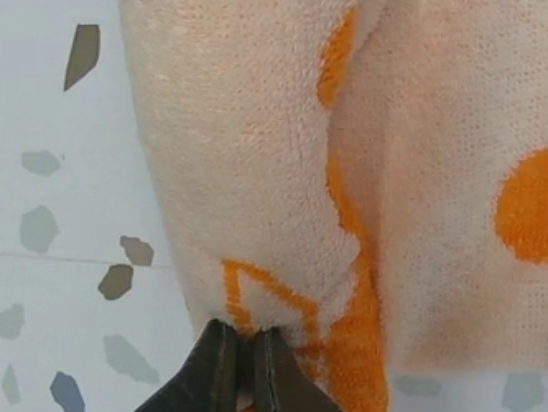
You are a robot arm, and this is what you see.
<question>distance from camera to the towel near <255, 101>?</question>
<answer>0.111m</answer>
<question>Please report the distance between the lens and the surface at <499, 302>.</question>
<answer>0.150m</answer>
<question>Would you say the surface at <311, 220> lies more than 0.26m from where the camera is?</question>
<answer>No</answer>
<question>Estimate the camera's range to the surface at <147, 178>.</question>
<answer>0.168m</answer>
<question>distance camera the surface at <15, 327></question>
<answer>0.195m</answer>
<question>depth from camera for the surface at <12, 107></question>
<answer>0.171m</answer>
